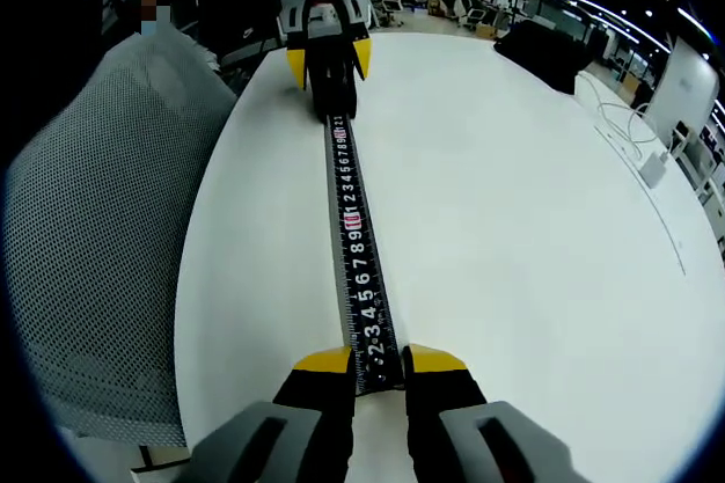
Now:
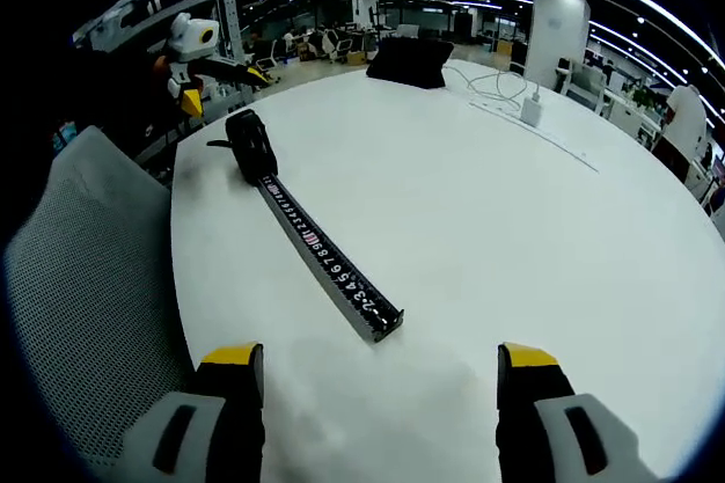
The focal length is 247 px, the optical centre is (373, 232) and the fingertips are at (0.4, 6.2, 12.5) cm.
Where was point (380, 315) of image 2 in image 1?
[380, 355]
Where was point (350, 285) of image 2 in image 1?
[363, 294]
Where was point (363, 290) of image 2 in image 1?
[376, 307]
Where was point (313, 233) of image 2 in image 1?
[358, 213]
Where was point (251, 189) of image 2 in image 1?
[318, 125]
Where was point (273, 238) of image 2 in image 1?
[314, 196]
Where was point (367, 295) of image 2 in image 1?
[377, 318]
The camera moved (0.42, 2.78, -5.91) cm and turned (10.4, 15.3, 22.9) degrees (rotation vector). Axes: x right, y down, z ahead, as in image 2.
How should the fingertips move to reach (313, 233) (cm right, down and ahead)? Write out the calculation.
Match in image 1: (358, 213)
Lens distortion: small
Without the rotation = (358, 213) rotated by (-10.4, -15.3, -22.9) degrees = (293, 279)
Parallax in y = 279 - 233 = 46 px
Pixels from centre = 279 - 232 = 47 px
Depth = (focal length × move down - pixels from centre × move ahead) / parallax = (247 × 2.78 - 47 × (-5.91)) / 46 = (686.66 - (-277.77)) / 46 = 964.43 / 46 = 21.0 cm
Right of the camera = (x - centre x) × depth / focal length = (313 - 373) × 21.0 / 247 = -5.1 cm
Down from the camera = (y - centre y) × depth / focal length = (233 - 232) × 21.0 / 247 = 0.1 cm
Offset = (right, down, depth) - fingertips = (-5.1, 0.1, 21.0) - (0.4, 6.2, 12.5) = (-5.5, -6.1, 8.5) cm
If I closed now, would that point be between the fingertips? no
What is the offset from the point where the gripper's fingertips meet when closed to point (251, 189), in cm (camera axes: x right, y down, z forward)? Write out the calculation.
Match in image 1: (318, 125)
Lens distortion: too large to triangulate
Depth ≈ 28.6 cm
Right of the camera ≈ -15.6 cm
Down from the camera ≈ -5.6 cm
Offset = (right, down, depth) - fingertips = (-15.6, -5.6, 28.6) - (0.4, 6.2, 12.5) = (-16.0, -11.8, 16.1) cm
If I closed now, would that point be between the fingertips? no
